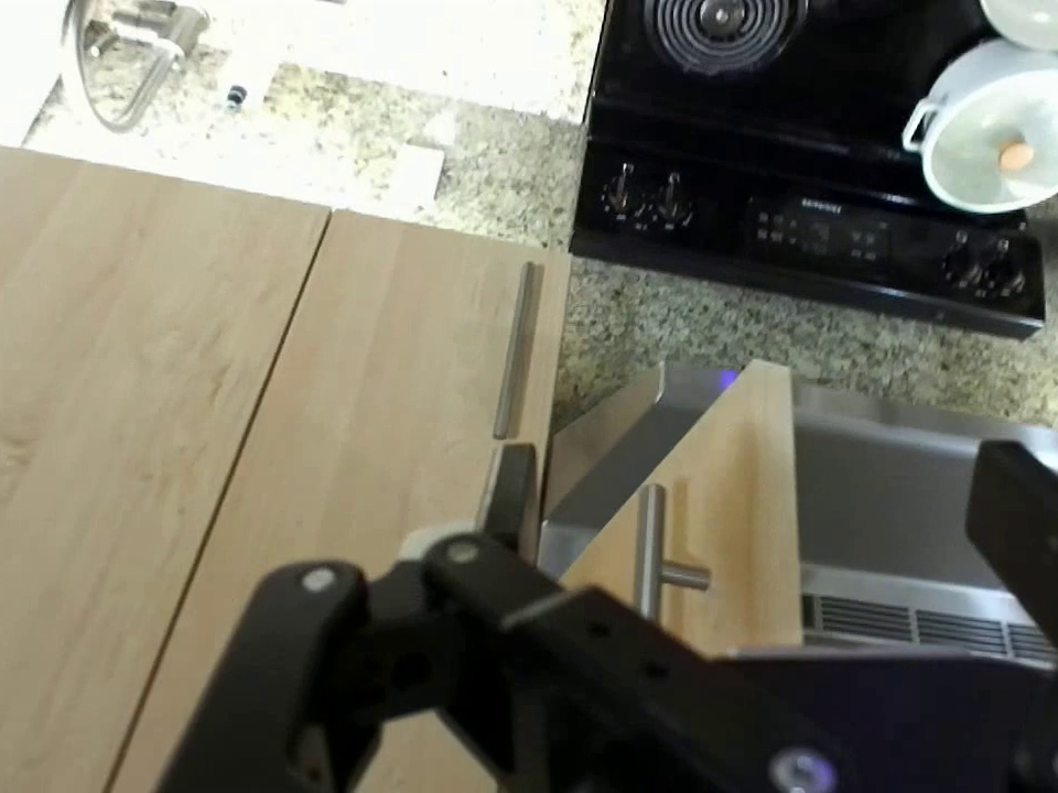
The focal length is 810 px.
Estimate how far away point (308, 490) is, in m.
0.66
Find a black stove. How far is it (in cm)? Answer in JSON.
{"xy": [752, 188], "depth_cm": 122.6}
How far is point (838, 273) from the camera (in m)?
1.19
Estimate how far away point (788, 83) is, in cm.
119.1
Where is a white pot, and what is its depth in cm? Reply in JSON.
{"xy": [1012, 102], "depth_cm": 109.3}
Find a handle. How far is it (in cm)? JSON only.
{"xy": [527, 273], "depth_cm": 82.6}
